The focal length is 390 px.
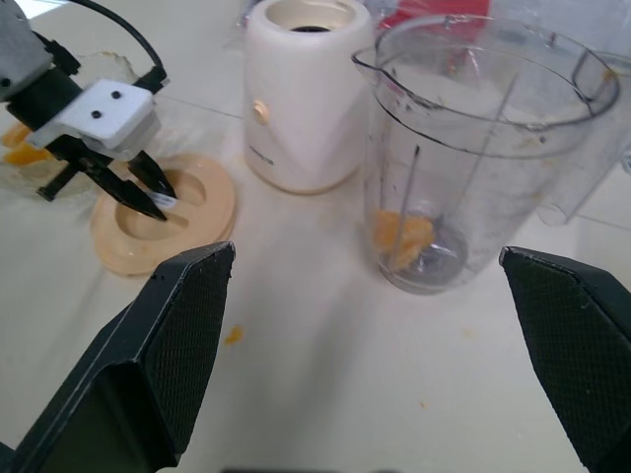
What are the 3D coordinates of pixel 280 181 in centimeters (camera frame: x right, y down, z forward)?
(-3.0, -5.4, 37.3)

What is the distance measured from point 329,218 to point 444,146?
200mm

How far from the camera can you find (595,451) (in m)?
0.066

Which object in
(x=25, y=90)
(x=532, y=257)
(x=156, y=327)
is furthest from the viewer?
(x=25, y=90)

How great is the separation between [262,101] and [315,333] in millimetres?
195

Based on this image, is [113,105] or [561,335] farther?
[113,105]

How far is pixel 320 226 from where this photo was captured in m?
0.372

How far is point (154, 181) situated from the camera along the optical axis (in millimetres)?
359

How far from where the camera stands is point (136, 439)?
61 millimetres

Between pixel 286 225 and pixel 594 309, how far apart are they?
31.3cm

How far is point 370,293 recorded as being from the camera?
1.064 ft

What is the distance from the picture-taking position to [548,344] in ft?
0.261

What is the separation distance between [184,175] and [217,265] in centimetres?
33.0

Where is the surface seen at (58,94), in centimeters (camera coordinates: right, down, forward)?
(-16.9, -9.6, 25.3)

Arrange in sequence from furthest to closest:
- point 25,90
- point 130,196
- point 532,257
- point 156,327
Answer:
point 130,196
point 25,90
point 532,257
point 156,327

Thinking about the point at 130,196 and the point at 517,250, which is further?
the point at 130,196

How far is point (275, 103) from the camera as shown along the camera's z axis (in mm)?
325

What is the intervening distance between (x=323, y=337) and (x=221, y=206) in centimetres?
16.4

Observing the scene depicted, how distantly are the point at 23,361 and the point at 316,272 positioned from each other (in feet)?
0.760

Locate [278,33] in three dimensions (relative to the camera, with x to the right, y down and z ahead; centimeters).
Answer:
(-2.7, -16.3, 30.3)

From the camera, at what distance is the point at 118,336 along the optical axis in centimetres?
6.0

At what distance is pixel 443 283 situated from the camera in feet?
1.033
